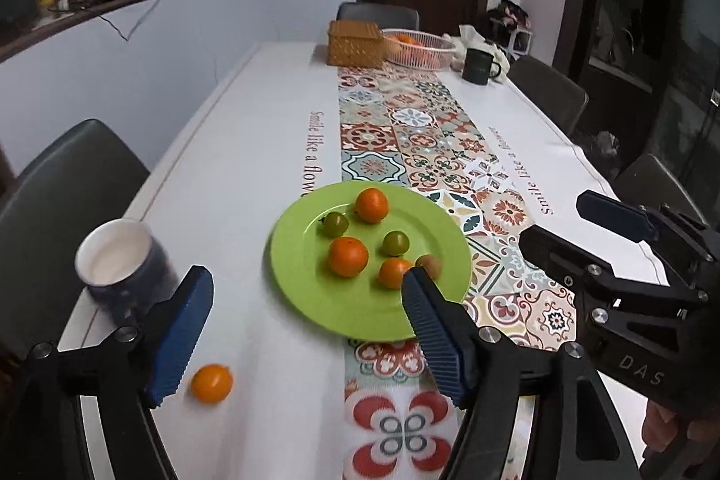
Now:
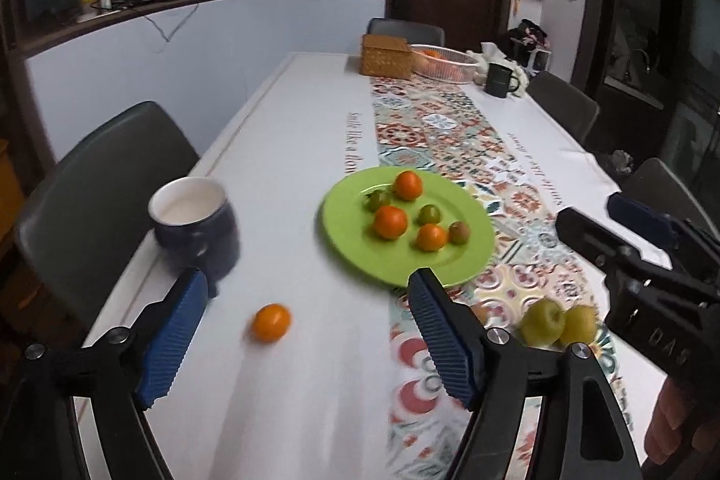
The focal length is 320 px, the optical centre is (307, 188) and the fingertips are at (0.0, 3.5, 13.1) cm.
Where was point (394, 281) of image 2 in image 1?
[348, 332]
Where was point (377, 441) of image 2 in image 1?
out of view
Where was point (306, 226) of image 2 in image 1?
[253, 262]
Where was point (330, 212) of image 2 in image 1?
[279, 247]
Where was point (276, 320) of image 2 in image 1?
[216, 382]
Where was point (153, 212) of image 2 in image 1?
[78, 268]
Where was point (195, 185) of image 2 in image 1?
[122, 232]
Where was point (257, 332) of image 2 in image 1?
[196, 395]
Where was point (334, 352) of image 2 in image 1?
[281, 415]
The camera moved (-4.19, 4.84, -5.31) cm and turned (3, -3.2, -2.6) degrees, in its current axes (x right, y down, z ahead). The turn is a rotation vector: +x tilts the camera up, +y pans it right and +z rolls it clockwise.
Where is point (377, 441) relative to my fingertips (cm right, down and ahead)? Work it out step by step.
Same point in image 1: out of view, so can't triangulate
Estimated depth ≈ 18.7 cm
Right of the camera ≈ 5.5 cm
Down from the camera ≈ 19.7 cm
Offset = (right, down, depth) - fingertips = (5.5, 19.7, 18.7) - (0.0, 3.5, 13.1) = (5.5, 16.2, 5.6) cm
Is that point where the fingertips would close? no
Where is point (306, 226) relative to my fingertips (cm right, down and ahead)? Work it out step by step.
Same point in image 1: (253, 262)
Lens distortion: small
Without the rotation = (253, 262) rotated by (-3, 3.2, 2.6) degrees = (267, 277)
Shift in y = 277 - 226 = 51 px
Pixels from centre = 277 - 188 = 89 px
Depth = (focal length * move down - pixels from centre * move ahead) / shift = (320 * 4.84 - 89 * (-5.31)) / 51 = (1548.8 - (-472.59)) / 51 = 2021.39 / 51 = 39.6 cm
Right of the camera = (x - centre x) * depth / focal length = (306 - 307) * 39.6 / 320 = -0.1 cm
Down from the camera = (y - centre y) * depth / focal length = (226 - 188) * 39.6 / 320 = 4.7 cm
Offset = (right, down, depth) - fingertips = (-0.1, 4.7, 39.6) - (0.0, 3.5, 13.1) = (-0.1, 1.2, 26.5) cm
Is that point where the fingertips would close? no
